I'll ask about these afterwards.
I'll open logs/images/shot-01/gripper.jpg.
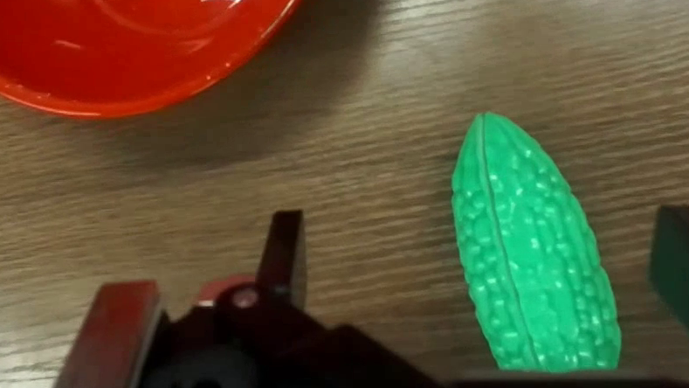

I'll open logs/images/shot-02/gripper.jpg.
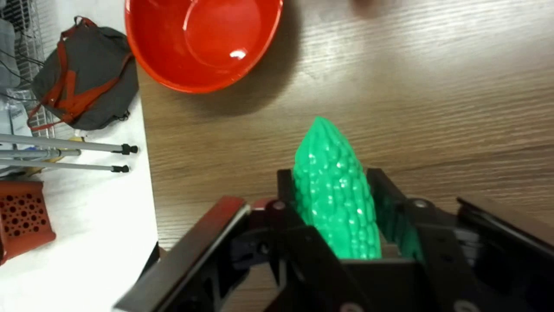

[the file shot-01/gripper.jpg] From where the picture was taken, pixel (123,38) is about 253 mm away.
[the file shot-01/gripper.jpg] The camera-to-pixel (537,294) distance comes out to 193 mm.
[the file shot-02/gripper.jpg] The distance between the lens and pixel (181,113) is 361 mm.
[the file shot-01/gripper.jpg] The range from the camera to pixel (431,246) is 240 mm.
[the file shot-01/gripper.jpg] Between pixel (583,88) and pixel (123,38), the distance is 176 mm.
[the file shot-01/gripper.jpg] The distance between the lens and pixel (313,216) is 249 mm.
